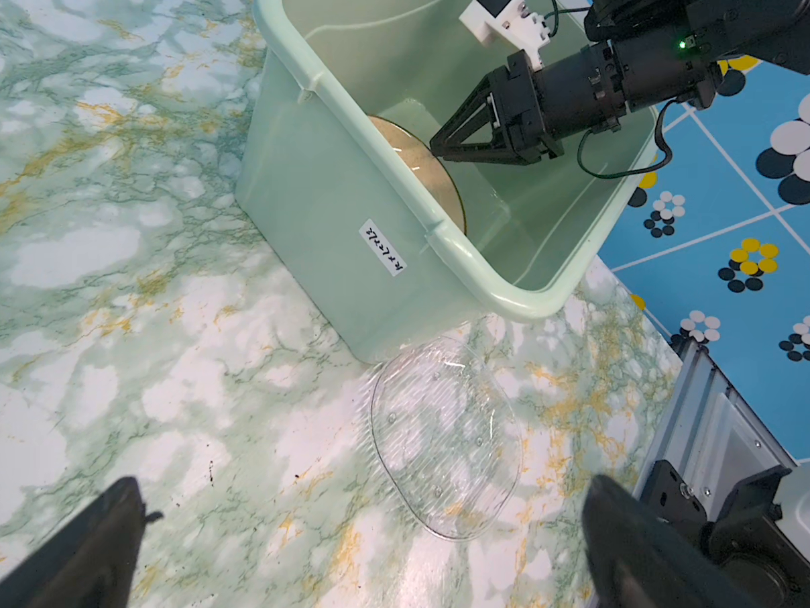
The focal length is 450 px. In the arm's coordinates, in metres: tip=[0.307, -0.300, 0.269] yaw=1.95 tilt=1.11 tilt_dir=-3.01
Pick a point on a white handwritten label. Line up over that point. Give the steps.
White handwritten label: pixel (371, 231)
Going straight down, the gripper lands at: (182, 545)
Gap right in the image: about 0.067 m
Gap up in the image: about 0.158 m
Image right, in the arm's axes = (cos(yaw), sin(yaw)) = (cos(1.95), sin(1.95)) = (-0.370, 0.929)
Image up, in the arm's axes = (-sin(yaw), cos(yaw)) = (-0.929, -0.370)
Move = gap right * image right + gap up * image up = 0.067 * (-0.370, 0.929) + 0.158 * (-0.929, -0.370) = (-0.172, 0.004) m
Target = tip + move = (0.307, -0.300) + (-0.172, 0.004) = (0.135, -0.296) m
Distance to move = sqrt((-0.172)^2 + 0.004^2) = 0.172 m
Already lined up (within 0.02 m)? 0.172 >= 0.02, so no
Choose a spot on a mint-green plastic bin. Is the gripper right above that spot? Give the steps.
Mint-green plastic bin: pixel (371, 44)
Going straight down, the gripper lands at: (182, 545)
Gap right in the image: about 0.076 m
Gap up in the image: about 0.357 m
Image right, in the arm's axes = (cos(yaw), sin(yaw)) = (cos(1.95), sin(1.95)) = (-0.370, 0.929)
Image up, in the arm's axes = (-sin(yaw), cos(yaw)) = (-0.929, -0.370)
Move = gap right * image right + gap up * image up = 0.076 * (-0.370, 0.929) + 0.357 * (-0.929, -0.370) = (-0.360, -0.061) m
Target = tip + move = (0.307, -0.300) + (-0.360, -0.061) = (-0.053, -0.361) m
Distance to move = sqrt((-0.360)^2 + (-0.061)^2) = 0.365 m
Lined up (within 0.02 m)? 0.365 >= 0.02, so no
